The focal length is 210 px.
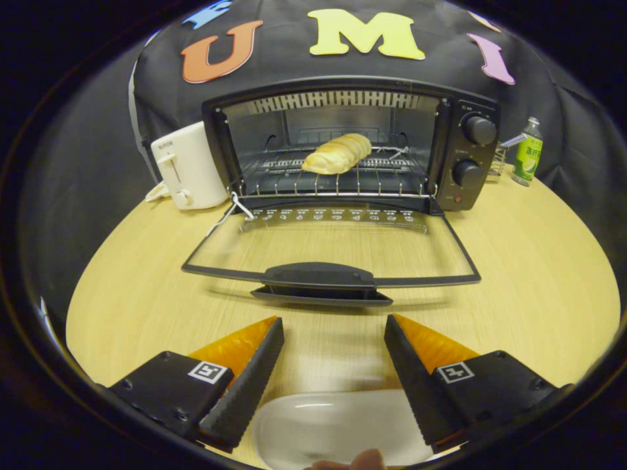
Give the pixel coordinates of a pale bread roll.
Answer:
(337, 154)

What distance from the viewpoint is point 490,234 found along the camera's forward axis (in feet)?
0.664

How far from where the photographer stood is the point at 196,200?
0.960ft

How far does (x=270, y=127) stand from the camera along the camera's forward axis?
314 millimetres

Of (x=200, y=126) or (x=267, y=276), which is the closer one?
(x=267, y=276)

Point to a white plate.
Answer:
(337, 427)

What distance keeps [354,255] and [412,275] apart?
62 millimetres

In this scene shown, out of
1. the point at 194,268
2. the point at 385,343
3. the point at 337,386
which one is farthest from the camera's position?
the point at 194,268

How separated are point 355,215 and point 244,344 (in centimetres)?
20.2

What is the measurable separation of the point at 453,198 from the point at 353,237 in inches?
5.44

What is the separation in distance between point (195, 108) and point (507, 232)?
85.6cm

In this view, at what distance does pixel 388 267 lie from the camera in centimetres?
19.1

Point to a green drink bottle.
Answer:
[527,154]

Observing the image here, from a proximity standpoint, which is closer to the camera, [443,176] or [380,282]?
[380,282]

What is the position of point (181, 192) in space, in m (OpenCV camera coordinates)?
(-0.212, -0.076, 0.278)

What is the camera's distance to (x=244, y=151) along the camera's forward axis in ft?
0.815

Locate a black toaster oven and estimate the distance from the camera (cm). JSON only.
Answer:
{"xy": [467, 150], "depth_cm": 16.3}

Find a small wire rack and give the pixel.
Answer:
(499, 160)

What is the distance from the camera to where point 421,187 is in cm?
22.0

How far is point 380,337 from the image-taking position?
5.43 inches

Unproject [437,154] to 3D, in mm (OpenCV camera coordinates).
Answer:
(132, -103, 184)

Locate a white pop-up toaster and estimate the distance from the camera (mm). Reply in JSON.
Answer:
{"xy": [190, 166], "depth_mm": 250}

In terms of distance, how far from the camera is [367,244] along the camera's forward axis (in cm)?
22.0
